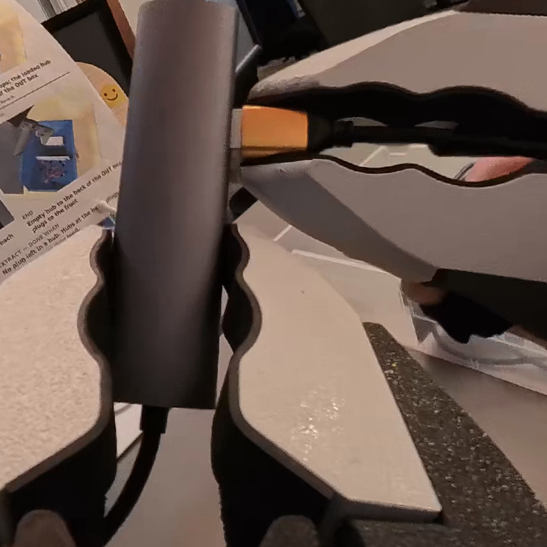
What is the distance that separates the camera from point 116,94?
1.547 ft

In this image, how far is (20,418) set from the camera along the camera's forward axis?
0.218 ft

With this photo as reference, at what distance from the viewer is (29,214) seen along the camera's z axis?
40.4cm

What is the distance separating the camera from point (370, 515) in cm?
6.7

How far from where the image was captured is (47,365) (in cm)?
7.6

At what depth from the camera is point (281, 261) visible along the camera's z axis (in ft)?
0.376

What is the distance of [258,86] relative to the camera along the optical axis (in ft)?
0.446

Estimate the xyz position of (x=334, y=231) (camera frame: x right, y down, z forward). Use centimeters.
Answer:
(1.3, -1.1, 13.1)

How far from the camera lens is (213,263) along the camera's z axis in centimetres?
12.1

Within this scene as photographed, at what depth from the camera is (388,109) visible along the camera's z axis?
0.454 ft

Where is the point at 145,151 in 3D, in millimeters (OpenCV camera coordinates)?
(-34, -32, 119)
